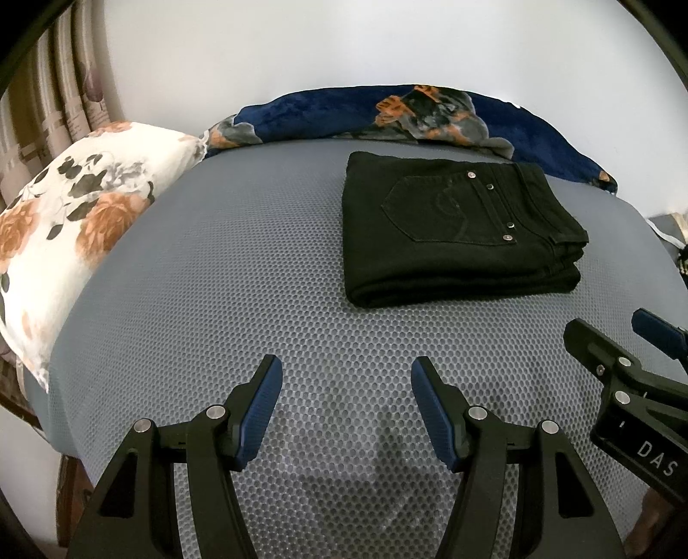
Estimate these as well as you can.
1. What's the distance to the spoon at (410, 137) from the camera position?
I can't tell, because I don't see any spoon.
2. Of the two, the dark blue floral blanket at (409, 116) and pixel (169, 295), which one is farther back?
The dark blue floral blanket at (409, 116)
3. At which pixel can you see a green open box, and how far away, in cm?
I can't answer that: there isn't a green open box in the photo.
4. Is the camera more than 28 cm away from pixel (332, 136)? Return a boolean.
True
